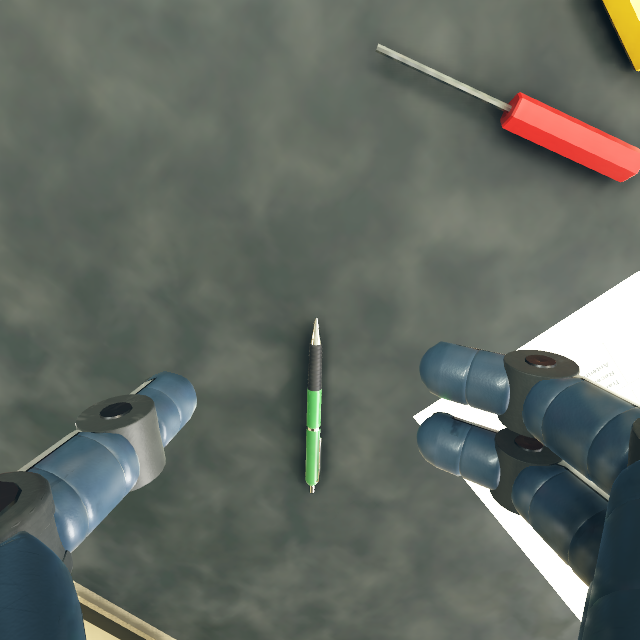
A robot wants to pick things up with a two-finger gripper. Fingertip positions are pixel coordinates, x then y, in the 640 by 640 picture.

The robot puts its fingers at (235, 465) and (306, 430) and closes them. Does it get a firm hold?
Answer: No

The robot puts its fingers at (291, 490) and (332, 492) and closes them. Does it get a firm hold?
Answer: No

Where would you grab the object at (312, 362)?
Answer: [[292, 409], [336, 411]]

